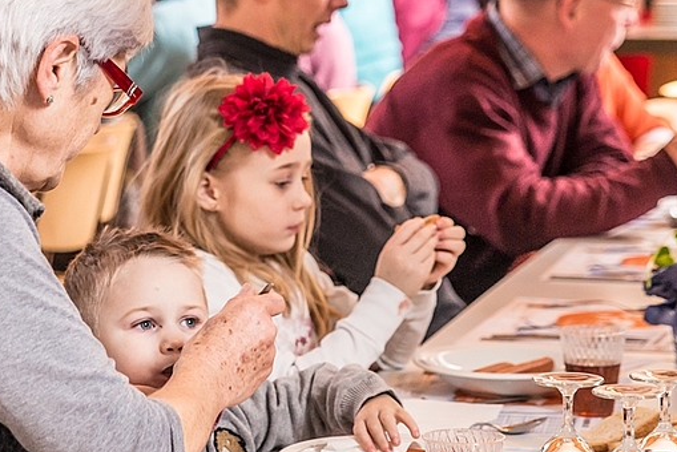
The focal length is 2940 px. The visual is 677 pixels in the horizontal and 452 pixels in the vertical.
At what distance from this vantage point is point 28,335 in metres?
2.84

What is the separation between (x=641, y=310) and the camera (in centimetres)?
500

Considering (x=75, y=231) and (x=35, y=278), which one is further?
(x=75, y=231)

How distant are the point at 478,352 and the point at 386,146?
216cm

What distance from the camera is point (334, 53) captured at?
9.47 meters

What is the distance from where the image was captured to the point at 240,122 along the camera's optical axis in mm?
4561

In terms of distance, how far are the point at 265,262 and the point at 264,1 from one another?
4.24ft

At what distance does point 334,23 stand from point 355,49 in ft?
3.48

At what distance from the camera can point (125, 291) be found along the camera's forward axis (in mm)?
3850

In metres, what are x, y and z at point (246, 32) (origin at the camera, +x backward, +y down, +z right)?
(-5.95, -0.39, -0.19)

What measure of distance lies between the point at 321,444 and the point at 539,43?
11.0ft

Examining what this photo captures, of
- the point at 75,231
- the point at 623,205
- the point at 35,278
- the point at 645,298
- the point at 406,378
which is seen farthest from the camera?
the point at 75,231

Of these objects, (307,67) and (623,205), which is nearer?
(623,205)

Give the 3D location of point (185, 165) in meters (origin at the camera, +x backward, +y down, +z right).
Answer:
(-4.61, -0.09, -0.24)

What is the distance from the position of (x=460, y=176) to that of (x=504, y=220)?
0.18 meters

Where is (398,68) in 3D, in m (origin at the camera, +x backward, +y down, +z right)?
(-11.09, -0.59, 0.23)

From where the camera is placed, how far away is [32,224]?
3.03 meters

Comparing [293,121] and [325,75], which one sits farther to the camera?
[325,75]

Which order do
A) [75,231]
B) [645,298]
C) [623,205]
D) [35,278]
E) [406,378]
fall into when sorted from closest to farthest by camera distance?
[35,278], [406,378], [645,298], [623,205], [75,231]

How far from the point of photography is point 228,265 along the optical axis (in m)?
4.62

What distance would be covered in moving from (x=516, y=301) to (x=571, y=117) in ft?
7.11

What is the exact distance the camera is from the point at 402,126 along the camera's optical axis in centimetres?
680

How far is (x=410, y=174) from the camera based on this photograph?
626 cm
